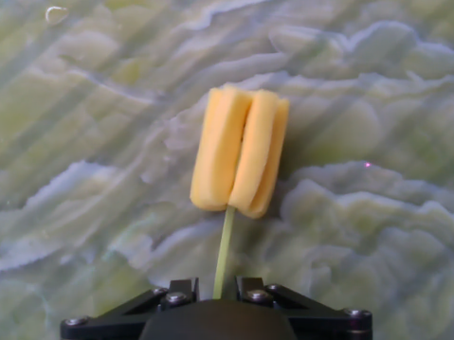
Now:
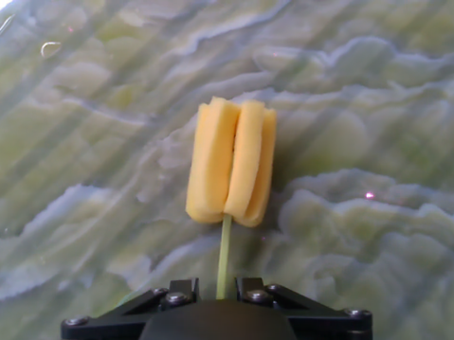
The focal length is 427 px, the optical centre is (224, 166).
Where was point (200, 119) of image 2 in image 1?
[210, 105]
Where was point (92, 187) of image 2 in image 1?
[96, 165]
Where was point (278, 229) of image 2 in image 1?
[279, 218]
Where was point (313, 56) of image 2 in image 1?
[332, 39]
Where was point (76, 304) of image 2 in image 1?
[78, 278]
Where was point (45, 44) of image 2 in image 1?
[49, 9]
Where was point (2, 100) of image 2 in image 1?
[4, 67]
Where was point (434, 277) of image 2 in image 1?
[429, 273]
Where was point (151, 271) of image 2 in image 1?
[152, 250]
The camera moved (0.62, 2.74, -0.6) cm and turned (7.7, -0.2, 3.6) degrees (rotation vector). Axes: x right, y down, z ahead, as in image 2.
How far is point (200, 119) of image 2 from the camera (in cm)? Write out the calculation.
Match in image 1: (210, 105)
Lens distortion: small
With the camera's turn undone = (210, 105) rotated by (-7.7, 0.2, -3.6) degrees = (210, 164)
Parallax in y = 164 - 119 = 45 px
Pixels from centre = 164 - 166 = -2 px
Depth = (focal length × move down - pixels from centre × move ahead) / parallax = (427 × 2.74 - (-2) × (-0.6)) / 45 = (1169.98 - 1.2) / 45 = 1168.78 / 45 = 26.0 cm
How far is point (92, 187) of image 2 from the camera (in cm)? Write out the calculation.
Match in image 1: (96, 165)
Lens distortion: small
With the camera's turn undone = (96, 165) rotated by (-7.7, 0.2, -3.6) degrees = (98, 231)
Parallax in y = 231 - 187 = 44 px
Pixels from centre = 231 - 166 = 65 px
Depth = (focal length × move down - pixels from centre × move ahead) / parallax = (427 × 2.74 - 65 × (-0.6)) / 44 = (1169.98 - (-39)) / 44 = 1208.98 / 44 = 27.5 cm
